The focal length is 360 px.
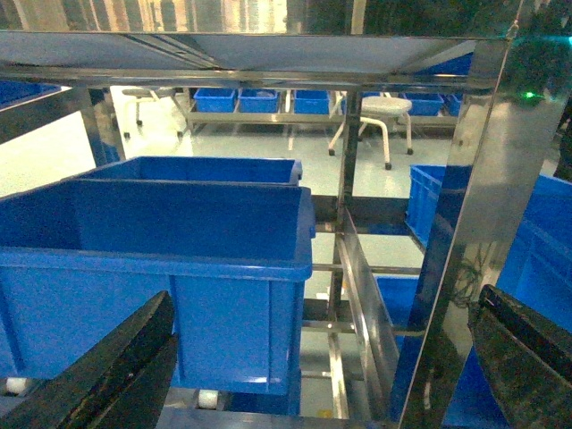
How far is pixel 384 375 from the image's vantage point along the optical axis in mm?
472

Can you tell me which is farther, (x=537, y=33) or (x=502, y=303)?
(x=537, y=33)

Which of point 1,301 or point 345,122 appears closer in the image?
point 1,301

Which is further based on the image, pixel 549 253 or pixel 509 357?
pixel 549 253

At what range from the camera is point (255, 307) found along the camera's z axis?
1.200 feet

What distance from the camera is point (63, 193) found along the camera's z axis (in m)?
0.652

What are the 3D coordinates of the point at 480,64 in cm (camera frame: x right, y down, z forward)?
(9.9, -8.4, 19.0)

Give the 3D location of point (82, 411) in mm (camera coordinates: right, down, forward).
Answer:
(-37, 33, 63)

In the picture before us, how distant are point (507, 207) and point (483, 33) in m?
0.101

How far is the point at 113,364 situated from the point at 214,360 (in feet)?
1.153

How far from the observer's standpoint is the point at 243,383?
40.5cm

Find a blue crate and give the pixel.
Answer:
[179,259]

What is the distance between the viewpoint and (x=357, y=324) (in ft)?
2.096

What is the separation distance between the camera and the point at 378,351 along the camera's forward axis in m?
0.515

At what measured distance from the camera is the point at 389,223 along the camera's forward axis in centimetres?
105.9

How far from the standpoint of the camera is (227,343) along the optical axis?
15.17 inches

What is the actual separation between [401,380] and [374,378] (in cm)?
17.7

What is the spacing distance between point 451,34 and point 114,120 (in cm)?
99.7
